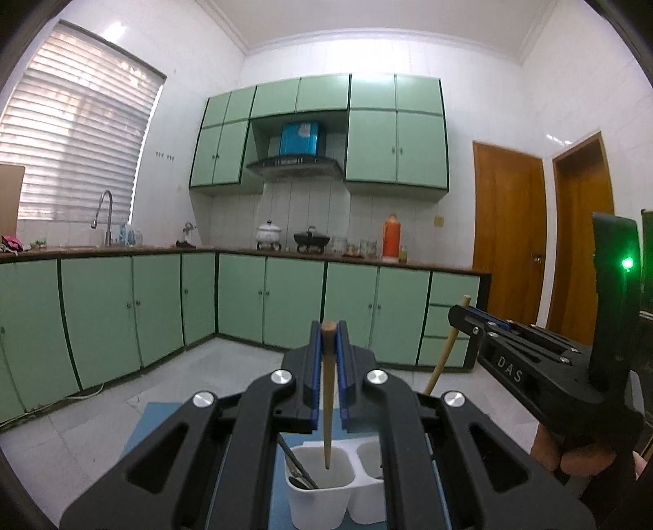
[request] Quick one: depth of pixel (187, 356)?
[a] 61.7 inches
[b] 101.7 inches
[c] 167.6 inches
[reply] [a]
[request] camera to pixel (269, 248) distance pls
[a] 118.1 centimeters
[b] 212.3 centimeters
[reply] [b]
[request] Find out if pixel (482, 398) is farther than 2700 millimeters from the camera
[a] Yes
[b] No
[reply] [b]
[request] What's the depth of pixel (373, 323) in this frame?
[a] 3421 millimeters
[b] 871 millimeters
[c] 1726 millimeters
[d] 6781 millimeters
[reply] [c]
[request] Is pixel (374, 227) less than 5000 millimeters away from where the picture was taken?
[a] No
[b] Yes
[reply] [b]
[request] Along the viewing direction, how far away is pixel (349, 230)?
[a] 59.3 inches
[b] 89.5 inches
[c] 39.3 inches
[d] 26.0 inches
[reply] [b]
